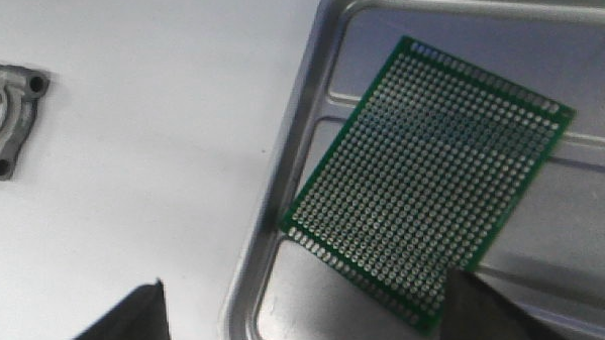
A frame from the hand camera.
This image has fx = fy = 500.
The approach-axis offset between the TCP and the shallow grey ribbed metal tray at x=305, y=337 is 1.5 in.
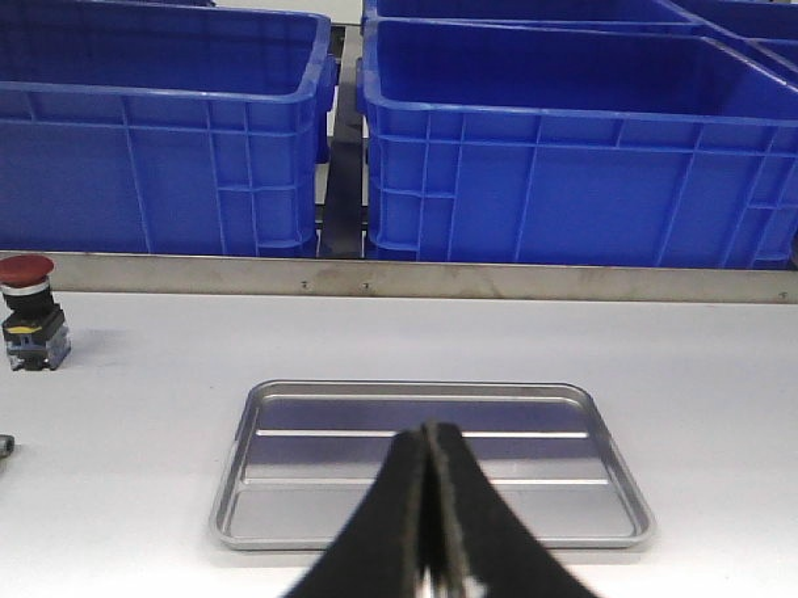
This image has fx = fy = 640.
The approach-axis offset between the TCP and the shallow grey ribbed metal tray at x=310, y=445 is 9.8 in.
